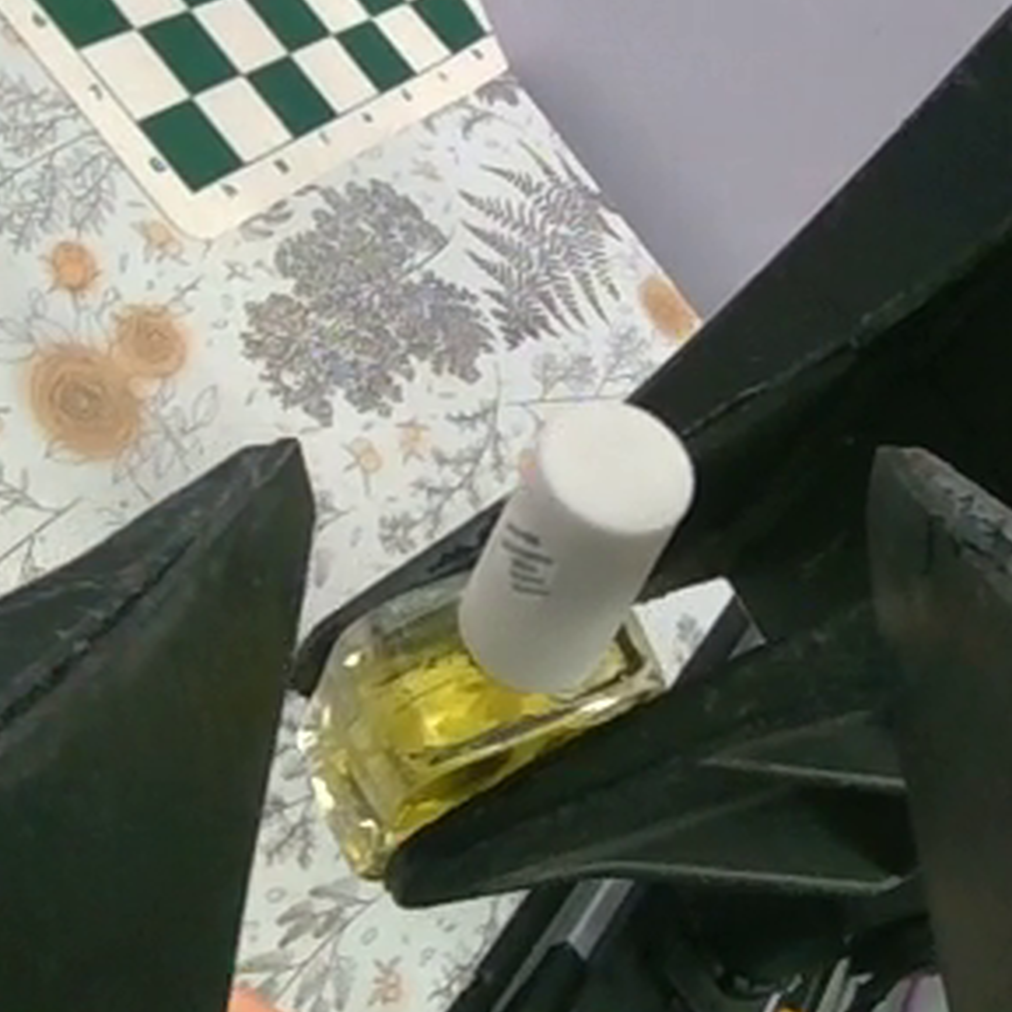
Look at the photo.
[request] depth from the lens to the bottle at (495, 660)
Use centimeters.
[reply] The camera is 15.7 cm from the bottle at (495, 660).
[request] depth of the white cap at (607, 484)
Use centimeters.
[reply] The camera is 14.0 cm from the white cap at (607, 484).
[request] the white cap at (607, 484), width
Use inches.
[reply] 0.6 in, roughly.
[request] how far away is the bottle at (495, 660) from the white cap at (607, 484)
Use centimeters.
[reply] Somewhere around 2.9 cm.
